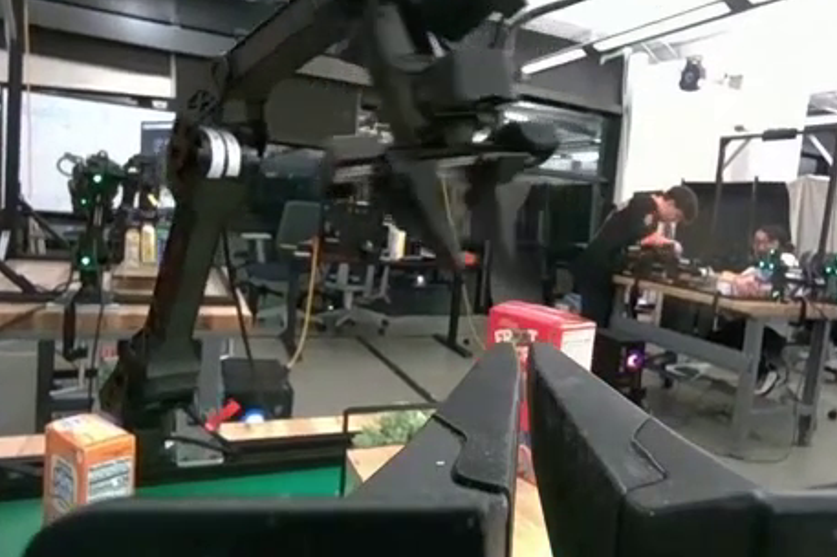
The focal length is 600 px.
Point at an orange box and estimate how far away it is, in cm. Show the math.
Position in the image: (86, 442)
Edges: (44, 468), (134, 468)
Size in the image = 134 - 44 = 90 px
Real size ~ 6.8 cm
Distance = focal length * real size / size in the image = 600 * 6.8 / 90 = 45.3 cm
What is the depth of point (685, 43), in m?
3.964
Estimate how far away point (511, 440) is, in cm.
6.9
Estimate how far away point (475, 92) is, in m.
0.381
